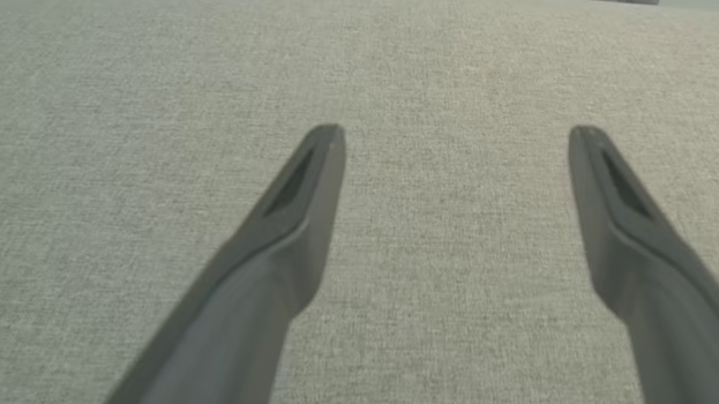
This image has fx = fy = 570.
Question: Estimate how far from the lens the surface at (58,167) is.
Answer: It's 9.4 inches away.

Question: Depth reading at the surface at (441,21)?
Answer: 12.8 inches from the camera.

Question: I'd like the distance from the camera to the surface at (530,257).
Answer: I'd say 8.1 inches.

